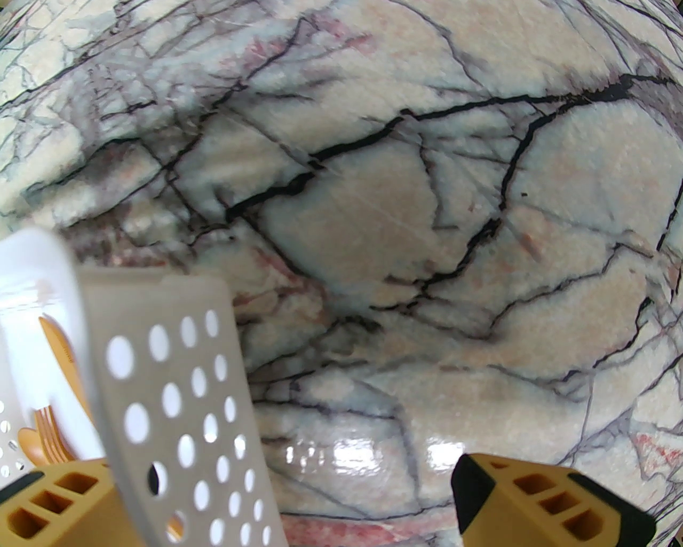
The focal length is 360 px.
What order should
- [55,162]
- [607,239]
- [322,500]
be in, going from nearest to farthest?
[607,239], [322,500], [55,162]

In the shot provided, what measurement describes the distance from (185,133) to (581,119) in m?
0.167

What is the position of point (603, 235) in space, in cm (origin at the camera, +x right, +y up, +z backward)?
(11.6, 1.6, -10.1)

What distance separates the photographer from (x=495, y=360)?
114 mm

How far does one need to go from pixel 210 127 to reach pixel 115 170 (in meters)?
0.053

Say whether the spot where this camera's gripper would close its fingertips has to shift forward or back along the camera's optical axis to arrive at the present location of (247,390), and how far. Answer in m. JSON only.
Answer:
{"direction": "forward", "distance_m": 0.040}

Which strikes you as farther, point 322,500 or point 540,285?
point 322,500

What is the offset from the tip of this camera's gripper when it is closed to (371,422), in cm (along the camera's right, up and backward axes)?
(2.1, -0.5, -3.5)

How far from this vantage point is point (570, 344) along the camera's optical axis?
0.107m

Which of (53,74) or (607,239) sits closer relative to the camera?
(607,239)

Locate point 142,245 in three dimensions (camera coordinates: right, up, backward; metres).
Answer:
(-0.071, 0.013, -0.143)

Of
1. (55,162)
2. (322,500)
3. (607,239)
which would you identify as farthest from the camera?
(55,162)

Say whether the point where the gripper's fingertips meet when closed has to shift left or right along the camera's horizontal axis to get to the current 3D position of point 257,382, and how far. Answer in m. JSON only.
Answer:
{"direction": "left", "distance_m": 0.022}

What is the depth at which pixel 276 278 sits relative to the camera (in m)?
0.130

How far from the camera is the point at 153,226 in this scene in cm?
14.1

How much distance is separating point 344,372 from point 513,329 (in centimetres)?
6.4

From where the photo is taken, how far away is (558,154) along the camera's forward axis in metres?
0.104

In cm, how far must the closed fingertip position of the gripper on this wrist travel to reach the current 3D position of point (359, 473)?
5.1

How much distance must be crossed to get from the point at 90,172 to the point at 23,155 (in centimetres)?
8.5

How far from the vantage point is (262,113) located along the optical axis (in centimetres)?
12.8

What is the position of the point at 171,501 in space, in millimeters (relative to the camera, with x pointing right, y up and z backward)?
(-32, -52, -66)

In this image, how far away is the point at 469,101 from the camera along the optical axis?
111mm

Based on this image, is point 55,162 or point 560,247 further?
point 55,162

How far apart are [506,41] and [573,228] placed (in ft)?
0.268

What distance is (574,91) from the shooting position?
0.326ft

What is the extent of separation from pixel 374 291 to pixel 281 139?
6.5cm

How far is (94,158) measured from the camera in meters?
0.149
